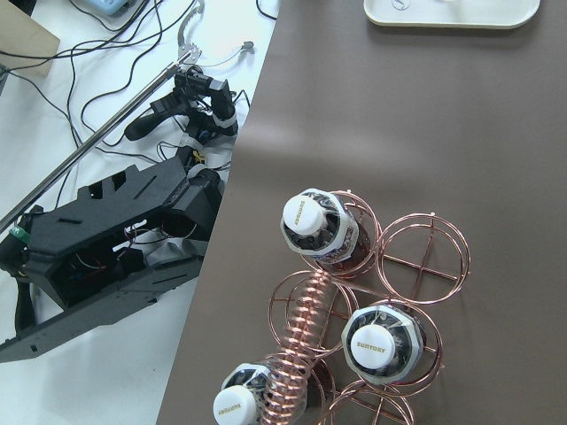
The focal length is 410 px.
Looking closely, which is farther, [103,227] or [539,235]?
[103,227]

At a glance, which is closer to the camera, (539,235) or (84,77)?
(539,235)

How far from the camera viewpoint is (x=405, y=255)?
1.652 ft

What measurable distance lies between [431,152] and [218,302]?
342 millimetres

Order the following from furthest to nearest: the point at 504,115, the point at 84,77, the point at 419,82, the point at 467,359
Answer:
the point at 84,77 > the point at 419,82 > the point at 504,115 > the point at 467,359

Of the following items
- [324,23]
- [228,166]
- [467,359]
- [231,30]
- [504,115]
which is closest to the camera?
[467,359]

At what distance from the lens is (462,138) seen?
0.511m

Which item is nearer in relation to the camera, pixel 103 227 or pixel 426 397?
pixel 426 397

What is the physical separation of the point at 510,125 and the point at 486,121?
0.089ft

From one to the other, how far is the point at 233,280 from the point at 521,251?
35.5 centimetres

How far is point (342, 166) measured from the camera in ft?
1.806

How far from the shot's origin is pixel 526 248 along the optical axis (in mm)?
465

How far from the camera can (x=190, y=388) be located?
1.803 ft

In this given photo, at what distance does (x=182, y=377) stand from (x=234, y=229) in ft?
0.692

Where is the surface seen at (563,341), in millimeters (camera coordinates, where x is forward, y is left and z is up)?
(437, -297, -135)

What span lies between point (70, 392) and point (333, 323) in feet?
1.641

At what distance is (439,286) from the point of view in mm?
485

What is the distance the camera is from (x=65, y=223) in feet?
1.926

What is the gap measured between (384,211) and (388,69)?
19.7 centimetres

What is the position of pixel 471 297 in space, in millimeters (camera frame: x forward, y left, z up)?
(473, -215, -95)

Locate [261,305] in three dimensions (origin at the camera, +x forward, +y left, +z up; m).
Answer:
(0.544, 0.029, -0.120)

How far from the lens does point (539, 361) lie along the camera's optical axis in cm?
43.9

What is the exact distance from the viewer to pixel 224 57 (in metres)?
0.761
